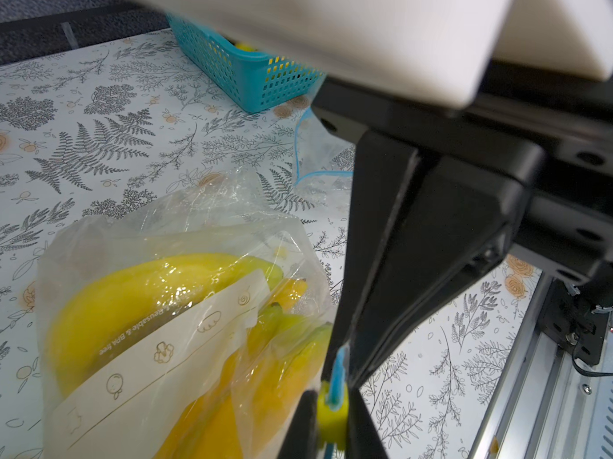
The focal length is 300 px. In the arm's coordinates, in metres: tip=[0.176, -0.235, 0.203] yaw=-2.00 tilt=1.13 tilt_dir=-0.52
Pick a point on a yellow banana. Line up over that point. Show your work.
Yellow banana: pixel (117, 310)
Going straight down, the gripper lands at: (326, 402)
Offset right in the image ≈ -0.114 m
Offset up in the image ≈ 0.059 m
Image right, in the arm's axes = (cos(yaw), sin(yaw)) = (cos(-2.00), sin(-2.00)) = (-0.416, -0.909)
Image up, in the arm's axes = (-sin(yaw), cos(yaw)) = (0.909, -0.416)
Move = offset right · image right + offset up · image up = -0.114 · (-0.416, -0.909) + 0.059 · (0.909, -0.416) = (0.101, 0.079) m
New position = tip + move = (0.176, -0.235) + (0.101, 0.079) = (0.277, -0.156) m
Distance to move = √(0.101² + 0.079²) = 0.128 m
Lined up before moving (within 0.02 m)? 0.128 ≥ 0.02, so no
